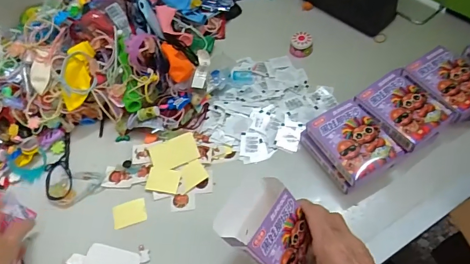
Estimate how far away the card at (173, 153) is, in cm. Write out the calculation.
Opposite edges: (151, 161), (196, 144)
Actual size ≈ 6.3 cm
Apparent size = sqrt((196 - 151)^2 + (161 - 144)^2) = 48 px
Focal length ≈ 360 px
Depth = focal length * actual size / apparent size = 360 * 6.3 / 48 = 47.2 cm
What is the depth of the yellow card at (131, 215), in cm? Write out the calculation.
Opposite edges: (113, 218), (145, 207)
Actual size ≈ 4.2 cm
Apparent size = sqrt((145 - 113)^2 + (218 - 207)^2) = 34 px
Depth = focal length * actual size / apparent size = 360 * 4.2 / 34 = 44.5 cm
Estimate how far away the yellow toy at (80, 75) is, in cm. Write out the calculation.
Opposite edges: (80, 42), (73, 110)
Actual size ≈ 8.9 cm
Apparent size = sqrt((80 - 73)^2 + (110 - 42)^2) = 68 px
Depth = focal length * actual size / apparent size = 360 * 8.9 / 68 = 47.1 cm
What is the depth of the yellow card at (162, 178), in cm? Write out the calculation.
Opposite edges: (147, 177), (179, 183)
Actual size ≈ 4.1 cm
Apparent size = sqrt((179 - 147)^2 + (183 - 177)^2) = 33 px
Depth = focal length * actual size / apparent size = 360 * 4.1 / 33 = 44.7 cm
